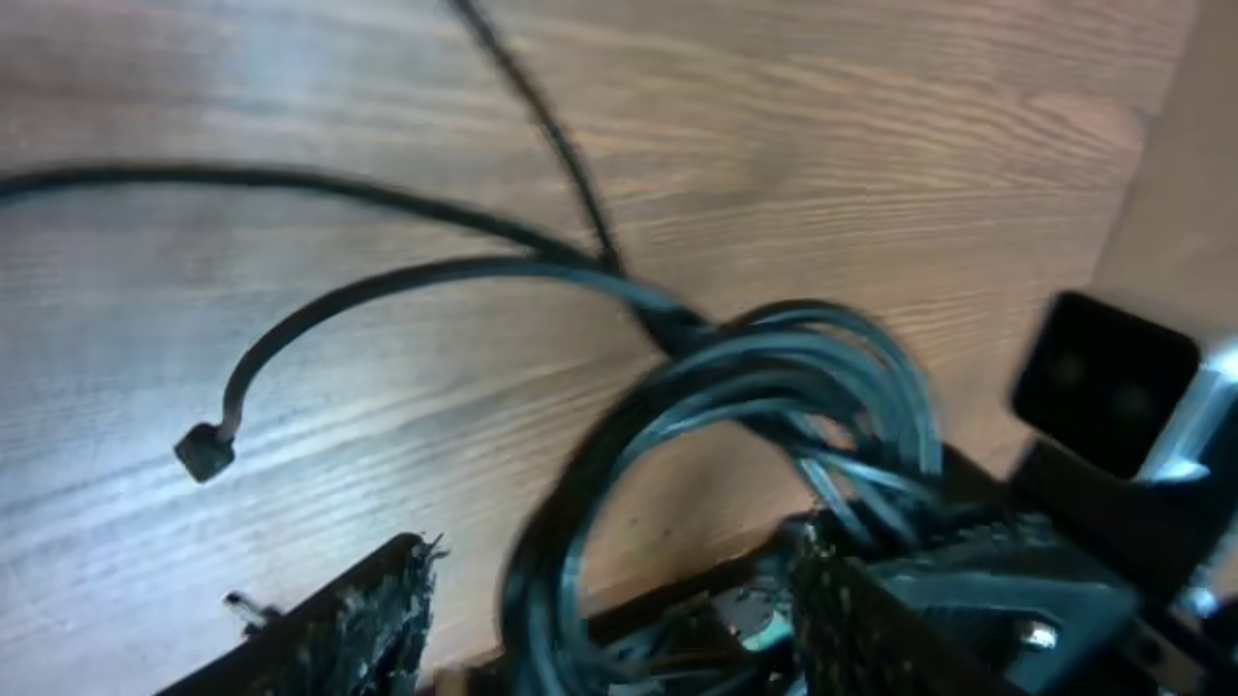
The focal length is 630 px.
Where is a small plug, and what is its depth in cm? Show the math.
Pixel: (204, 453)
Edges: (188, 431), (219, 470)
Span in pixels = √((219 - 188)² + (470 - 431)²) = 50 px
True span ≈ 2.1 cm
Depth = focal length · true span / span in pixels = 630 · 2.1 / 50 = 26.5 cm
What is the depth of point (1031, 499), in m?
0.189
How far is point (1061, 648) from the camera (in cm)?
14.6
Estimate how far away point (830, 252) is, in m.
0.423
